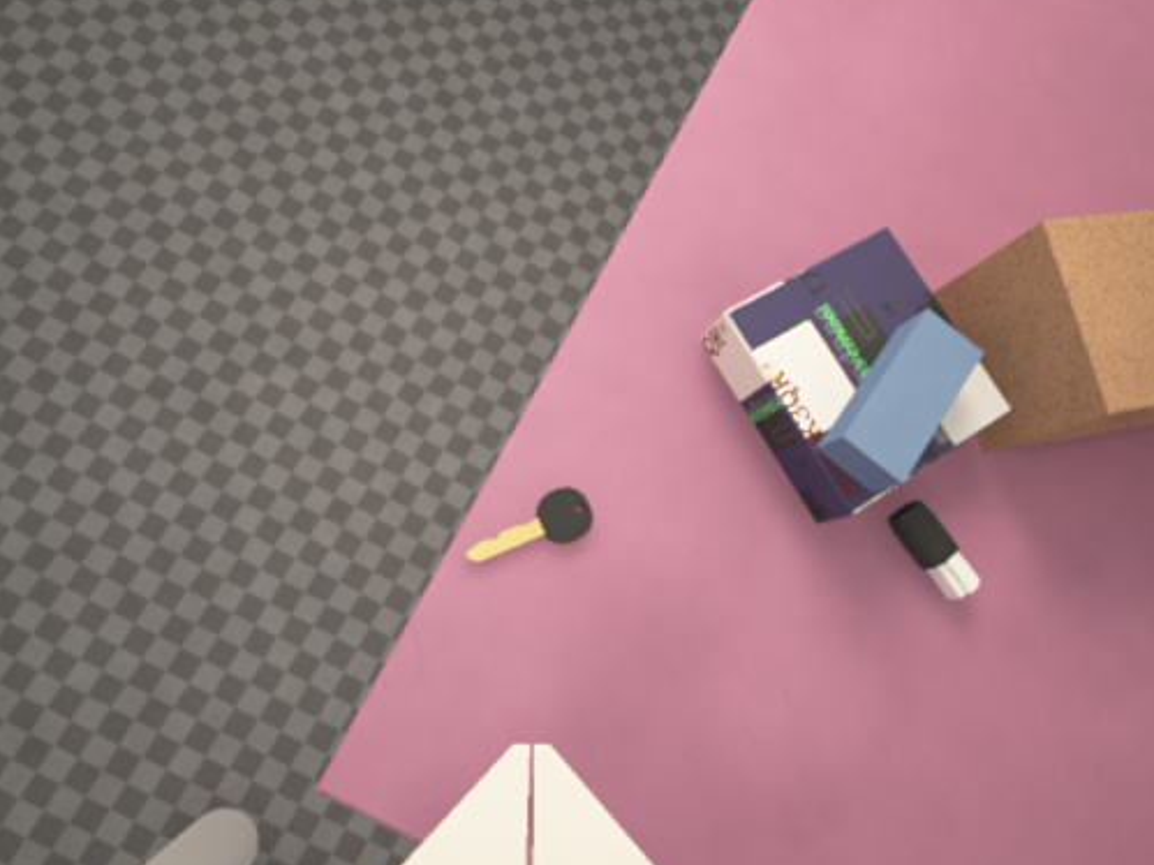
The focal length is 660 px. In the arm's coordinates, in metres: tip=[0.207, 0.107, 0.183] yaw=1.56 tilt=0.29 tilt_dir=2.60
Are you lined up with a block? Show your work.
Block: pixel (900, 401)
Where the gripper would land: (490, 713)
Gap right in the image ≈ 0.137 m
Gap up in the image ≈ 0.110 m
Image right, in the arm's axes = (cos(yaw), sin(yaw)) = (cos(1.56), sin(1.56)) = (0.011, 1.000)
Image up, in the arm's axes = (-sin(yaw), cos(yaw)) = (-1.000, 0.011)
Move = gap right × image right + gap up × image up = 0.137 × (0.011, 1.000) + 0.110 × (-1.000, 0.011) = (-0.108, 0.138) m
Goal = tip + move = (0.207, 0.107) + (-0.108, 0.138) = (0.099, 0.245) m
Distance to move = √((-0.108)² + 0.138²) = 0.175 m
Lined up (within 0.02 m)? 0.175 ≥ 0.02, so no
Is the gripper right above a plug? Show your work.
Plug: pixel (933, 549)
Where the gripper would land: (490, 713)
Gap right in the image ≈ 0.167 m
Gap up in the image ≈ 0.062 m
Image right, in the arm's axes = (cos(yaw), sin(yaw)) = (cos(1.56), sin(1.56)) = (0.011, 1.000)
Image up, in the arm's axes = (-sin(yaw), cos(yaw)) = (-1.000, 0.011)
Move = gap right × image right + gap up × image up = 0.167 × (0.011, 1.000) + 0.062 × (-1.000, 0.011) = (-0.060, 0.168) m
Goal = tip + move = (0.207, 0.107) + (-0.060, 0.168) = (0.147, 0.275) m
Distance to move = √((-0.060)² + 0.168²) = 0.178 m
Lined up (within 0.02 m)? 0.178 ≥ 0.02, so no
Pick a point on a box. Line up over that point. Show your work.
Box: pixel (826, 357)
Where the gripper would land: (490, 713)
Gap right in the image ≈ 0.121 m
Gap up in the image ≈ 0.132 m
Image right, in the arm's axes = (cos(yaw), sin(yaw)) = (cos(1.56), sin(1.56)) = (0.011, 1.000)
Image up, in the arm's axes = (-sin(yaw), cos(yaw)) = (-1.000, 0.011)
Move = gap right × image right + gap up × image up = 0.121 × (0.011, 1.000) + 0.132 × (-1.000, 0.011) = (-0.131, 0.122) m
Goal = tip + move = (0.207, 0.107) + (-0.131, 0.122) = (0.076, 0.229) m
Distance to move = √((-0.131)² + 0.122²) = 0.179 m
Lined up before the move (within 0.02 m)? 0.179 ≥ 0.02, so no
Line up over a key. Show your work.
Key: pixel (546, 523)
Where the gripper would land: (490, 713)
Gap right in the image ≈ 0.018 m
Gap up in the image ≈ 0.067 m
Image right, in the arm's axes = (cos(yaw), sin(yaw)) = (cos(1.56), sin(1.56)) = (0.011, 1.000)
Image up, in the arm's axes = (-sin(yaw), cos(yaw)) = (-1.000, 0.011)
Move = gap right × image right + gap up × image up = 0.018 × (0.011, 1.000) + 0.067 × (-1.000, 0.011) = (-0.067, 0.019) m
Goal = tip + move = (0.207, 0.107) + (-0.067, 0.019) = (0.140, 0.126) m
Distance to move = √((-0.067)² + 0.019²) = 0.070 m
Lined up before the move (within 0.02 m)? 0.070 ≥ 0.02, so no
